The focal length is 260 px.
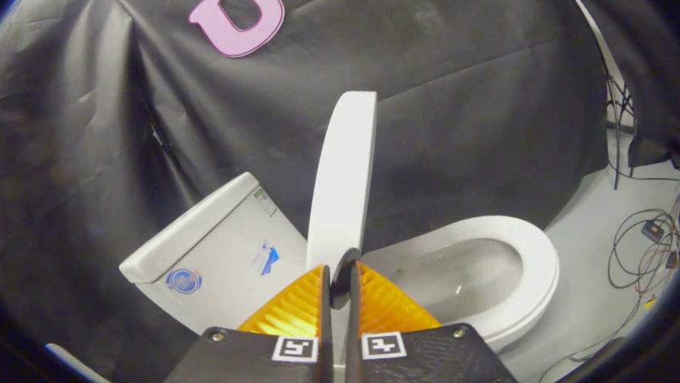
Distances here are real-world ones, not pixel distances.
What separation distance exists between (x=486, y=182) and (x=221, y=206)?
0.697 m

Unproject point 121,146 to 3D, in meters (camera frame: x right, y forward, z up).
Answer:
(-0.602, 0.506, 0.122)

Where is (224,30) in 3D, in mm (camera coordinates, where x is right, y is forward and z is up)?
(-358, 575, 551)

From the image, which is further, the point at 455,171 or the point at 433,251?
the point at 455,171

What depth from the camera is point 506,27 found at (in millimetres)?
433

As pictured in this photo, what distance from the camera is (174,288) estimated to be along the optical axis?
25.6cm

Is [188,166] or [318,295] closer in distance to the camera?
[318,295]

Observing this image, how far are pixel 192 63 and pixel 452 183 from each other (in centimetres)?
93.9

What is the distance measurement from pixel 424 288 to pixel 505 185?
446 mm

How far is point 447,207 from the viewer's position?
0.753 metres

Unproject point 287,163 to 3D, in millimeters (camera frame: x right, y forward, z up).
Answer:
(-164, 783, 99)

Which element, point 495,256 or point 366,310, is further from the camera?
point 495,256

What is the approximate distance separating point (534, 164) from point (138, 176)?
1.143 metres

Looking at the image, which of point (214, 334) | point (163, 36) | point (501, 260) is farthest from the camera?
point (163, 36)

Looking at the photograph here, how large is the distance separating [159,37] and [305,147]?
0.721 metres

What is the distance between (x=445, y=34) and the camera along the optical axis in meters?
0.501

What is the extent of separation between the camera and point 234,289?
0.335 m

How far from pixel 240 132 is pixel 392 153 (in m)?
0.477

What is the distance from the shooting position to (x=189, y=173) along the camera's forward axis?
0.690m

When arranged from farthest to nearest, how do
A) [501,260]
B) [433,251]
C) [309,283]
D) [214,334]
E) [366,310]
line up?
[433,251] > [501,260] > [309,283] > [366,310] > [214,334]

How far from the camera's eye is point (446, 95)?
0.586m

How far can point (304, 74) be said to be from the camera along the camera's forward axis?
24.93 inches

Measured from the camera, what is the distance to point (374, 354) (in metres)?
0.066
